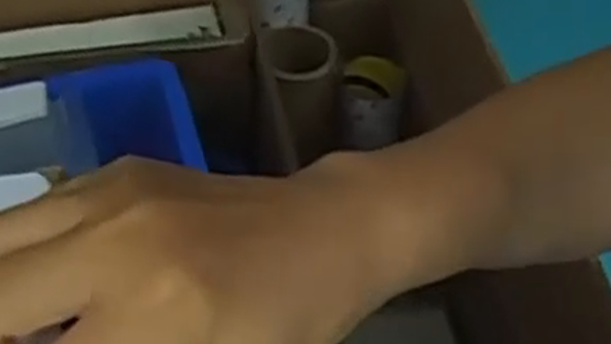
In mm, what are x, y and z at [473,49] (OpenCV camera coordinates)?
(228, -165, 1327)

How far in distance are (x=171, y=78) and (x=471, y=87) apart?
0.607 meters

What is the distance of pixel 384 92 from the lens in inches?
50.02

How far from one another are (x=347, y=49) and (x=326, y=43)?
0.174 metres

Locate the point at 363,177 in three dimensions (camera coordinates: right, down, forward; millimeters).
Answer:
(19, 2, 322)

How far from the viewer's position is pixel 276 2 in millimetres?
1134

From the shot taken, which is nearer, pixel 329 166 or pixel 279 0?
pixel 329 166

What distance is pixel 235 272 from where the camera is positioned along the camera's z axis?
0.876 ft

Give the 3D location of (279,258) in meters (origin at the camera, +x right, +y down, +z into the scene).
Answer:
(-0.008, 0.025, 0.278)

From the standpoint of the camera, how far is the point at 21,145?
2.450 feet

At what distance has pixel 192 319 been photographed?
25.8 centimetres

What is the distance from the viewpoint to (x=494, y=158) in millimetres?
343

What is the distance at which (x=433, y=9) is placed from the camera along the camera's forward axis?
1.282 m

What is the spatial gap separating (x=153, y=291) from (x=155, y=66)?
0.622 m

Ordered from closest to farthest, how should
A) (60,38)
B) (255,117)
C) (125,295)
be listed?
(125,295)
(255,117)
(60,38)

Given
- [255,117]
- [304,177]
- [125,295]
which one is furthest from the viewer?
[255,117]

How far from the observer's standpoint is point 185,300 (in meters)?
0.256

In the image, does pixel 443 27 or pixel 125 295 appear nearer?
pixel 125 295

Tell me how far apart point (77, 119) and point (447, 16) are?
66.7 cm

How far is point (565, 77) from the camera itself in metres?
0.393

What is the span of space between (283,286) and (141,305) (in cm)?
4.2

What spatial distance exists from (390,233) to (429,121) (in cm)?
102.0

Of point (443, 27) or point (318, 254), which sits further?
point (443, 27)
